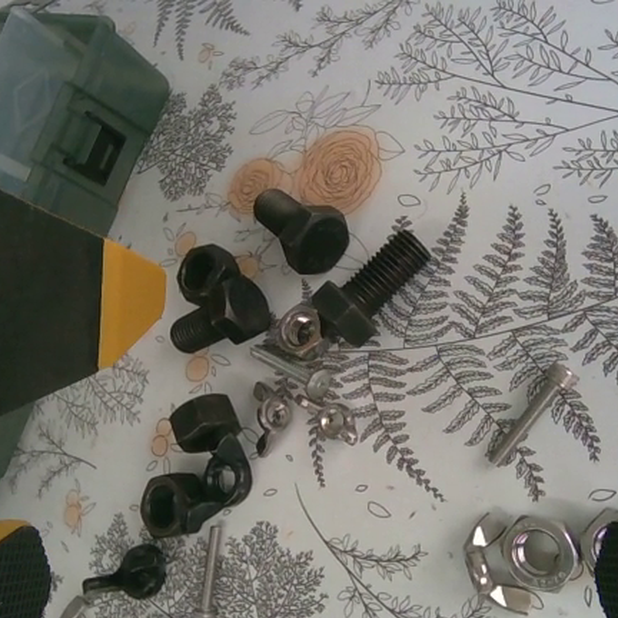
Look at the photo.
Question: To close the gap between the silvery nut at (505, 575) and the dark nut at (209, 265) by moving only the dark nut at (209, 265), which way should the arm slide it in the image, right or left?
Answer: right

Question: To get the silvery nut at (505, 575) closer to the gripper, should someone slide it right or left in the camera image?
Answer: left

Question: Which way, left or right, would the dark nut at (209, 265) travel in the picture if someone kicked it straight at the black screw at (314, 236)?
Answer: right

